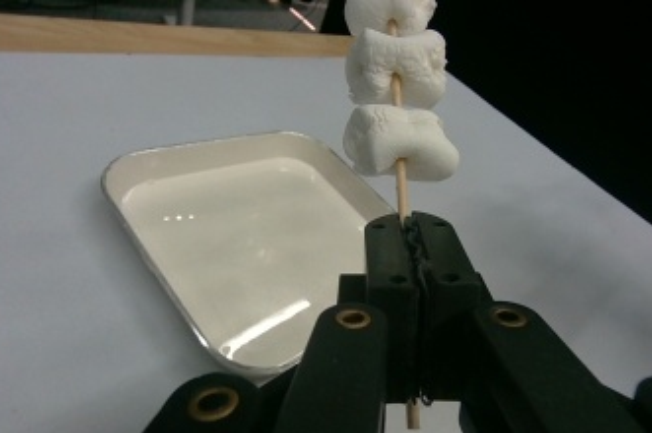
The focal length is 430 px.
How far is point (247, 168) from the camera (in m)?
0.287
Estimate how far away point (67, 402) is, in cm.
15.8
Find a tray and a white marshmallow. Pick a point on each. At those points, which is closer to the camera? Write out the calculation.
Tray: at (247, 209), depth ≈ 26.1 cm
White marshmallow: at (383, 54), depth ≈ 11.6 cm
Depths: 11.6 < 26.1
Closer to the camera: white marshmallow
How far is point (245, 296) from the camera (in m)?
0.217
